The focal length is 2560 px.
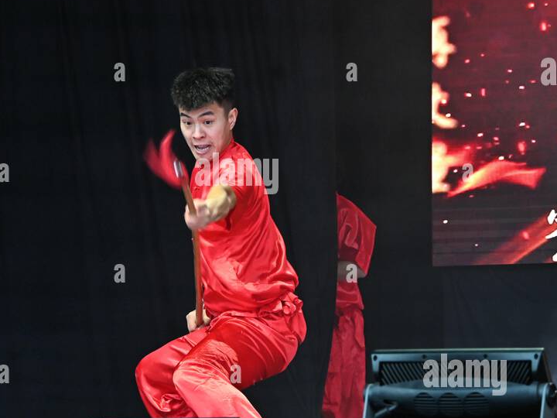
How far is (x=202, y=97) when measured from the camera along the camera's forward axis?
10.8 m

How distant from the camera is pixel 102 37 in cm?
1113

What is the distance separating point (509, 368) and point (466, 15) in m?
5.27

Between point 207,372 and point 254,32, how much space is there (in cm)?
177

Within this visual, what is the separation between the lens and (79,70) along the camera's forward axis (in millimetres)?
11105

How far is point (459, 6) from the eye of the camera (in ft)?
35.6

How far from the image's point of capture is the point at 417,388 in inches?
222

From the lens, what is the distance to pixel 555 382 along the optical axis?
10574mm

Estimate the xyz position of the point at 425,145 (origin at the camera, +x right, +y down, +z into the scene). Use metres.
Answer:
(0.62, -0.27, 10.86)

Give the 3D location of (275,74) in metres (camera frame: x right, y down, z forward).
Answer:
(-0.01, -0.58, 11.01)

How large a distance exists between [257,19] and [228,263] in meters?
1.15

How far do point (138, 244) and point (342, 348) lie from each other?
98 cm

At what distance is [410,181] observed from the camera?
35.7 ft

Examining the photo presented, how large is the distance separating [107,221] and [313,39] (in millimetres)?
1181

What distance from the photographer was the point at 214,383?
9872mm

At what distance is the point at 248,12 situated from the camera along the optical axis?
11086 millimetres

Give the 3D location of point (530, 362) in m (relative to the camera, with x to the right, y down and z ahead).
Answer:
(0.55, 0.34, 5.64)

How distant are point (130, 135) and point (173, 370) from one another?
1210mm
